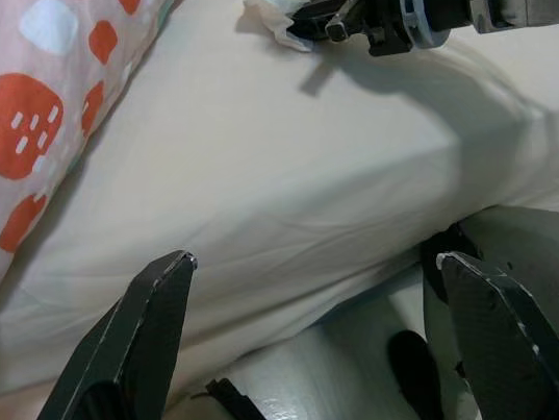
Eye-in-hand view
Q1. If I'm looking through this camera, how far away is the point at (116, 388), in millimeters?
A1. 66mm

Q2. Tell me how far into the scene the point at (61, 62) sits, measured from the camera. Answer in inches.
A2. 7.9in

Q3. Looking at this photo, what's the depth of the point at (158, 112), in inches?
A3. 10.3in

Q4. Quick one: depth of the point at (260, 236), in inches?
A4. 10.0in

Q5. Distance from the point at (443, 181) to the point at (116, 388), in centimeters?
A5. 26.7cm

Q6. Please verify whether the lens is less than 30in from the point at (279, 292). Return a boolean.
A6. True

